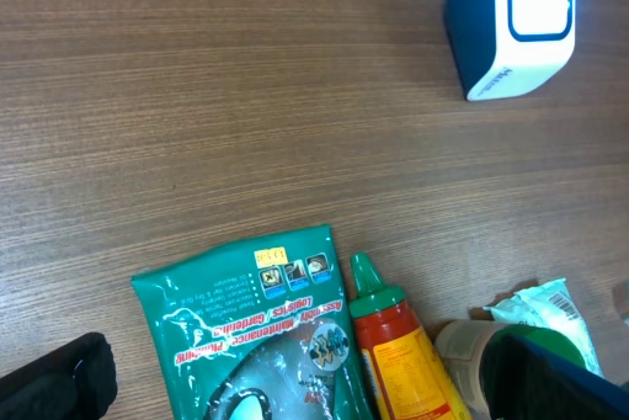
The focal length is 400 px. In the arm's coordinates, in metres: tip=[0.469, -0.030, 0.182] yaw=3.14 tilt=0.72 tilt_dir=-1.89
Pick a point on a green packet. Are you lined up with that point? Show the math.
Green packet: pixel (245, 306)
Where the gripper would land if it went straight down: (231, 319)
Error right in the image ≈ 0.009 m
Error up in the image ≈ 0.009 m
Image right, in the arm's axes = (cos(yaw), sin(yaw)) = (cos(3.14), sin(3.14)) = (-1.000, 0.002)
Image up, in the arm's axes = (-sin(yaw), cos(yaw)) = (-0.002, -1.000)
Move = error right × image right + error up × image up = 0.009 × (-1.000, 0.002) + 0.009 × (-0.002, -1.000) = (-0.009, -0.009) m
Goal = tip + move = (0.469, -0.030) + (-0.009, -0.009) = (0.460, -0.039) m
Length of the move = √((-0.009)² + (-0.009)²) = 0.013 m
Lined up (within 0.02 m)? 0.013 < 0.02, so yes
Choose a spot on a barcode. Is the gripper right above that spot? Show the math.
Barcode: pixel (559, 299)
Where the gripper would land if it went straight down: (231, 319)
Error right in the image ≈ 0.289 m
Error up in the image ≈ 0.014 m
Image right, in the arm's axes = (cos(yaw), sin(yaw)) = (cos(3.14), sin(3.14)) = (-1.000, 0.002)
Image up, in the arm's axes = (-sin(yaw), cos(yaw)) = (-0.002, -1.000)
Move = error right × image right + error up × image up = 0.289 × (-1.000, 0.002) + 0.014 × (-0.002, -1.000) = (-0.289, -0.013) m
Goal = tip + move = (0.469, -0.030) + (-0.289, -0.013) = (0.180, -0.043) m
Length of the move = √((-0.289)² + (-0.013)²) = 0.289 m
Lined up (within 0.02 m)? 0.289 ≥ 0.02, so no
